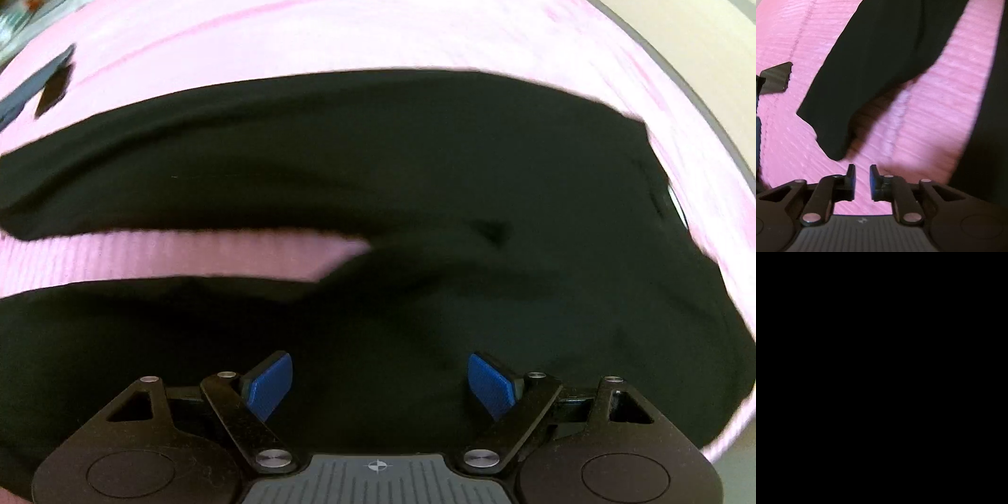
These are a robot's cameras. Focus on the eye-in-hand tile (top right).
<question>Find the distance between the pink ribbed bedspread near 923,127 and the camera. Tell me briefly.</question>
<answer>Depth: 213 mm.</answer>
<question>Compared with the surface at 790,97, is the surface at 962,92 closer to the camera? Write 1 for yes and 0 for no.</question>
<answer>1</answer>
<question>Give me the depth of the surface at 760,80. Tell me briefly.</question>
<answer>Close to 415 mm.</answer>
